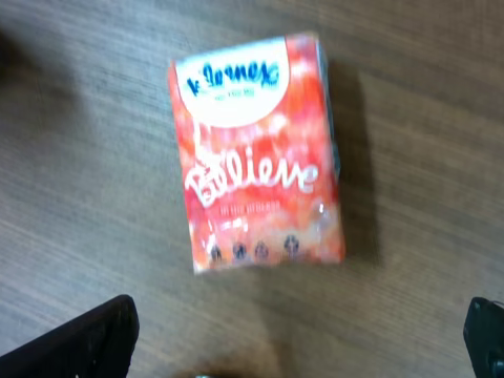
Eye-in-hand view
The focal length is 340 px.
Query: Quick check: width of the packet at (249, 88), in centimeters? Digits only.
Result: 5.1
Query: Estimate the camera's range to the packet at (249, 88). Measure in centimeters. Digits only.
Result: 10.7
